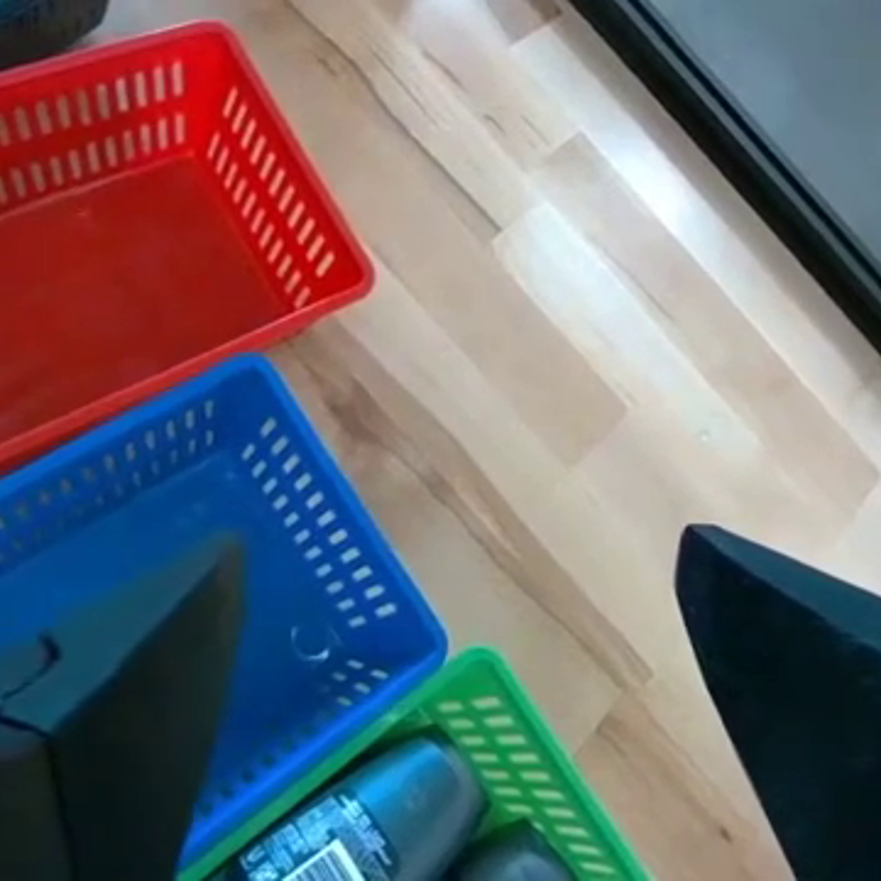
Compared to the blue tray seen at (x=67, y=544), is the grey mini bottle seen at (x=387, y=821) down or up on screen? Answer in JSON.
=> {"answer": "down"}
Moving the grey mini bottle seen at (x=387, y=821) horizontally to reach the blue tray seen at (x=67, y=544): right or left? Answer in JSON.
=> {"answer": "left"}
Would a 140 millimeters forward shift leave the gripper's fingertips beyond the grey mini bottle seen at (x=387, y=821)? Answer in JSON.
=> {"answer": true}
